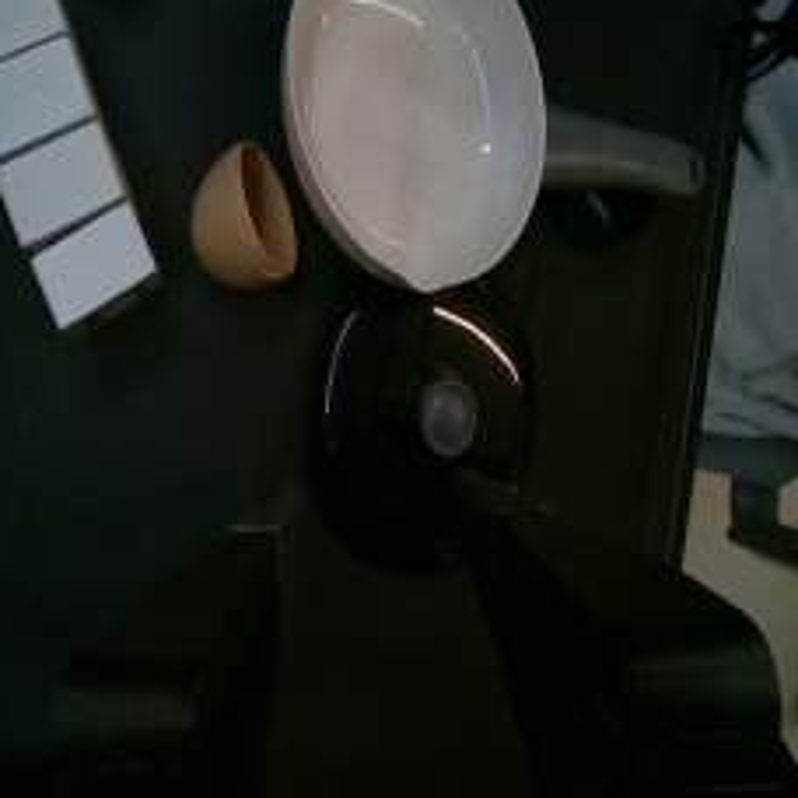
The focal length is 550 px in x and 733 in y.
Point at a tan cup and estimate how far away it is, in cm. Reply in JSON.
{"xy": [236, 215], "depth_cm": 18.6}
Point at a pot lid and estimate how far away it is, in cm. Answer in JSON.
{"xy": [432, 418], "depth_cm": 22.4}
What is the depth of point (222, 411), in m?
0.232
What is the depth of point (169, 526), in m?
0.231
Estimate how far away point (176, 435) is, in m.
0.228
